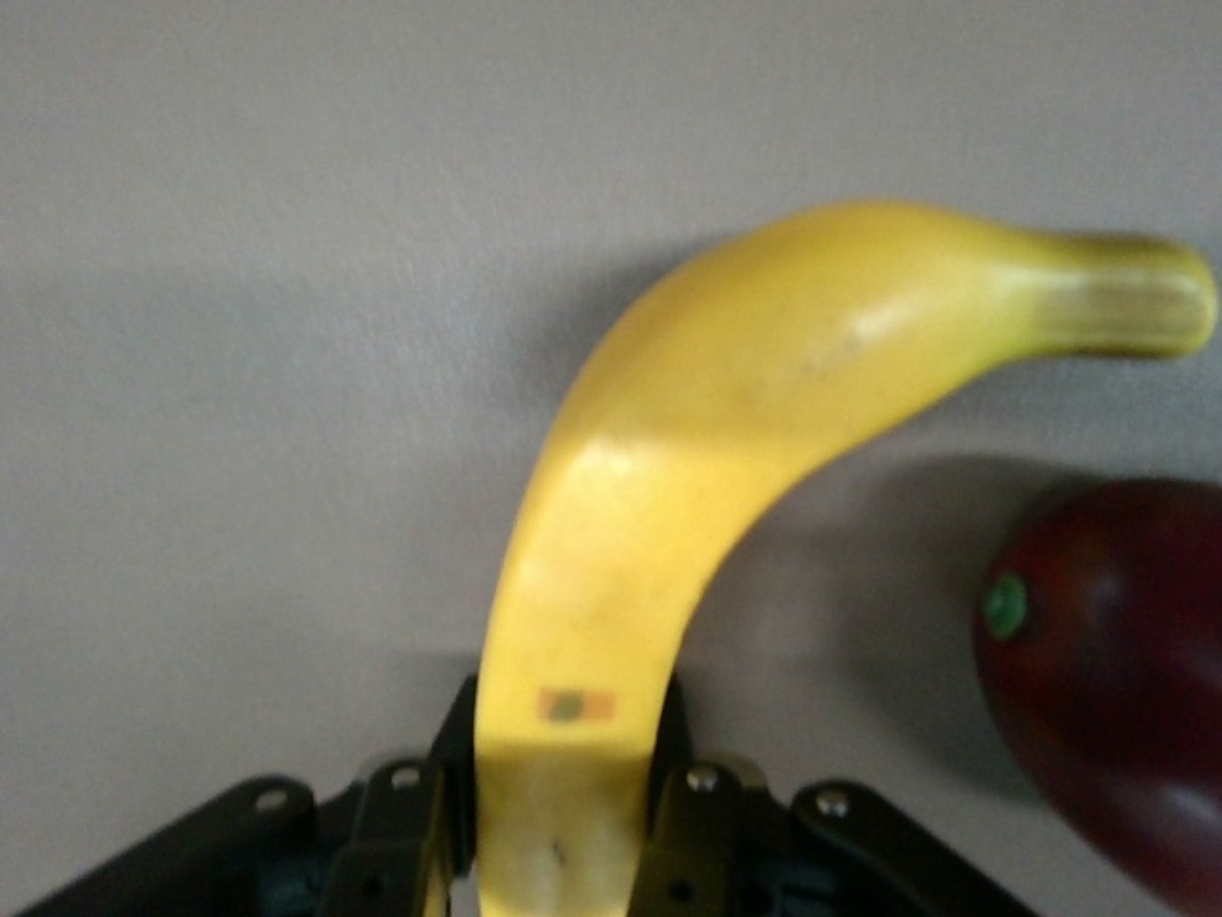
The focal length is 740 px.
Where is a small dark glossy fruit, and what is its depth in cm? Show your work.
Location: (1100, 602)
Edge pixels: (1097, 486), (1097, 847)
Span in the image = 847 − 486 = 361 px
True span ≈ 5.4 cm
Depth = focal length × true span ÷ span in the image = 740 × 5.4 ÷ 361 = 11.1 cm
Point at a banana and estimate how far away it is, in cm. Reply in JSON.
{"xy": [829, 323], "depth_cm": 10.3}
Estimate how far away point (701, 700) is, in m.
0.155
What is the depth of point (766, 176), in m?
0.136
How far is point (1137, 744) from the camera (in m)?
0.099
